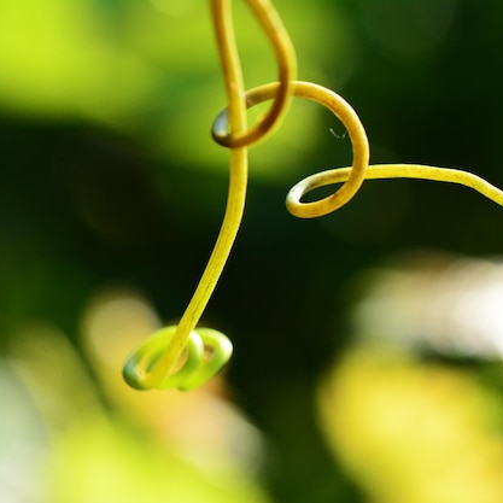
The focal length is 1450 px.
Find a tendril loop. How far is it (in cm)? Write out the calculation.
Pixel: (192, 366)
Edges: (123, 373), (232, 347)
Span in pixels = sqrt((232 - 123)^2 + (373 - 347)^2) = 112 px
Real span ≈ 1.0 cm
Distance from the camera = focal length * real span / span in pixels = 1450 * 1.0 / 112 = 12.9 cm
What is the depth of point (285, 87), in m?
0.106
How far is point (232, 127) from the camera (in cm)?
11.0
